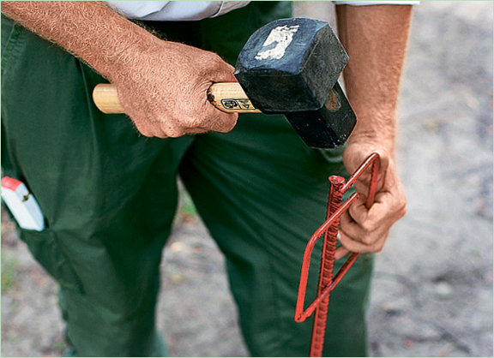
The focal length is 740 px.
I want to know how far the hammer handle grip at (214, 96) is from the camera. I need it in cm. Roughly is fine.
It's 76 centimetres away.
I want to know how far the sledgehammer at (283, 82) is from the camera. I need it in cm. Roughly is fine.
It's 67 centimetres away.
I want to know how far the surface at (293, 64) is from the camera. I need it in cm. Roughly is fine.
It's 66 centimetres away.
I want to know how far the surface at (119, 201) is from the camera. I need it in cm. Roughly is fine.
It's 92 centimetres away.
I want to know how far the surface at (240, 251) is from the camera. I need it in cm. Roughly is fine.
It's 100 centimetres away.
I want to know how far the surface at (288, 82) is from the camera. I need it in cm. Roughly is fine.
It's 67 centimetres away.
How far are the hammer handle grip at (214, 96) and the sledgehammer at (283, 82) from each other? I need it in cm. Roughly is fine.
12 centimetres or so.
